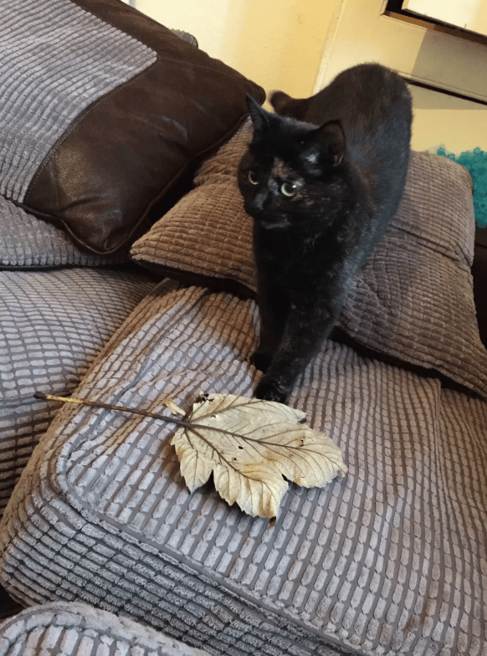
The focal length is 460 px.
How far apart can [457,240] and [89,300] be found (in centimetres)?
76

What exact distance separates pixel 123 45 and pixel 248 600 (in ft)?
3.62

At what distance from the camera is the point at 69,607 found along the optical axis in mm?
340

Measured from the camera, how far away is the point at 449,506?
567 millimetres

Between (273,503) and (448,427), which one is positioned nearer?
(273,503)

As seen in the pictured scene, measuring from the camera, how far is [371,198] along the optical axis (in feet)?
2.59

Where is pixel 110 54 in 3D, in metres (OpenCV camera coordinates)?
(-0.29, -0.60, 1.01)

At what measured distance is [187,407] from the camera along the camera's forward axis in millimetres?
552

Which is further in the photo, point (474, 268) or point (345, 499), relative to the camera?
point (474, 268)

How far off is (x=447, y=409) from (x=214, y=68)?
92 cm

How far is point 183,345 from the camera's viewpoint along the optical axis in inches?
26.1

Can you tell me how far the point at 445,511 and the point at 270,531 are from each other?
0.78ft

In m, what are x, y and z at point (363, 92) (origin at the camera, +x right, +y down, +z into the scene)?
(0.26, -0.52, 1.02)

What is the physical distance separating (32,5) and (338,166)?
0.88 m

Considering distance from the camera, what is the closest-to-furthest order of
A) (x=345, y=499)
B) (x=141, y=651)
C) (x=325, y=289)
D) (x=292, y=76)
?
(x=141, y=651)
(x=345, y=499)
(x=325, y=289)
(x=292, y=76)

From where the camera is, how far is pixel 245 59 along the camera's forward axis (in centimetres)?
157

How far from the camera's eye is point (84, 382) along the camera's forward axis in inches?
23.0

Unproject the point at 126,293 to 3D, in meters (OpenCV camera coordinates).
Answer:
(-0.23, -0.07, 0.92)

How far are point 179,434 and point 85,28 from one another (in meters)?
1.00

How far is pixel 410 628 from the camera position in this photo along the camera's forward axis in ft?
1.40

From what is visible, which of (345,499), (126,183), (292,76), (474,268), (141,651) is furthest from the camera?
(292,76)

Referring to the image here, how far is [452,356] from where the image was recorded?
787 mm
